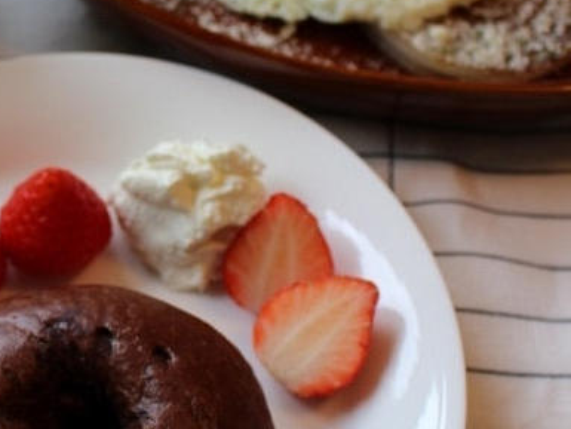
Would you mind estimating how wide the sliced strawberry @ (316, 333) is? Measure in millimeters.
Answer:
29 mm
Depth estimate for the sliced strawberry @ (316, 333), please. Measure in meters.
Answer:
0.433 m
